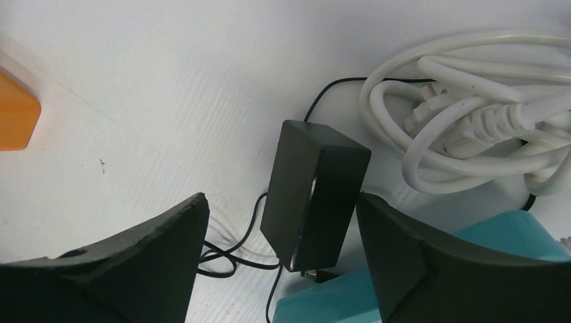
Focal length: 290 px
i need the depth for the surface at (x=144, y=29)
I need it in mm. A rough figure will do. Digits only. 199
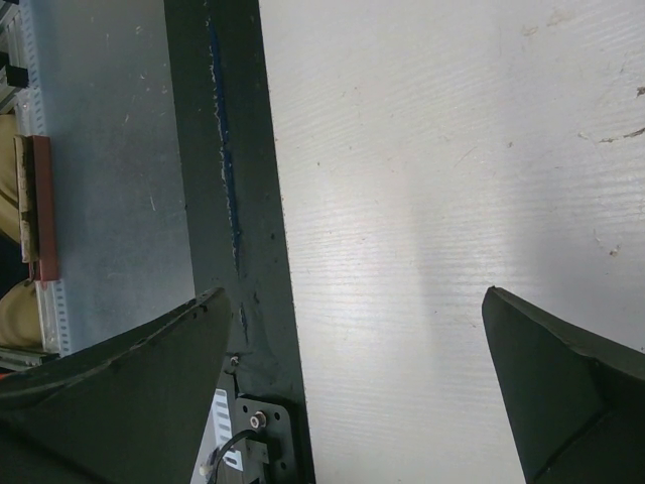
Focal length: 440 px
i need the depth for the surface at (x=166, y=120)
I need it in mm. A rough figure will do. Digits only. 429
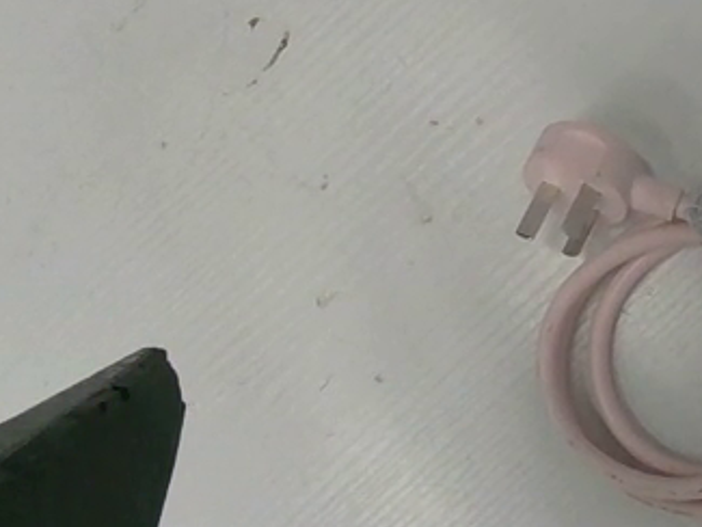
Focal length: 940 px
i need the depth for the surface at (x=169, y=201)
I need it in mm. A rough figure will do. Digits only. 377
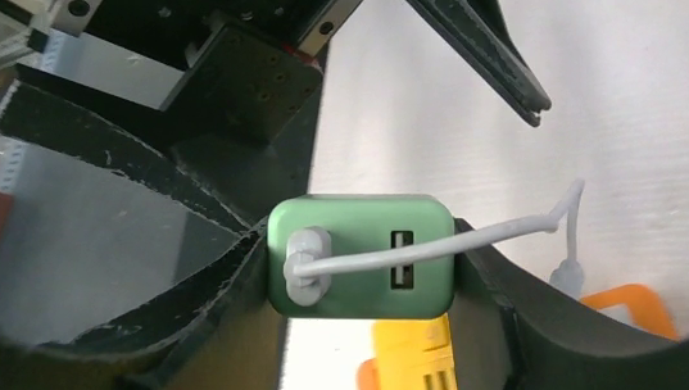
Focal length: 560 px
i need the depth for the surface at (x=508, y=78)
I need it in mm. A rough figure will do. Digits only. 154
